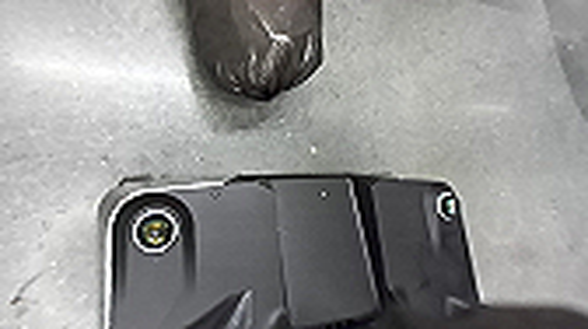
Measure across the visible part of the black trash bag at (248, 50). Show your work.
Physical size ≈ 25.6 cm
Opposite edges: (197, 50), (320, 50)
Size in pixels = 320 - 197 = 123 px
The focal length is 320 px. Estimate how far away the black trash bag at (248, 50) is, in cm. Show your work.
Distance from the camera = focal length · physical size / size in pixels = 320 · 25.6 / 123 = 66.6 cm
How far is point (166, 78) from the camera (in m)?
0.726
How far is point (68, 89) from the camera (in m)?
0.651
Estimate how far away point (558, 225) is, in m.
1.392
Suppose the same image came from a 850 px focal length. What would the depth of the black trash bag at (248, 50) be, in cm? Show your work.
Distance from the camera = focal length · physical size / size in pixels = 850 · 25.6 / 123 = 176.9 cm
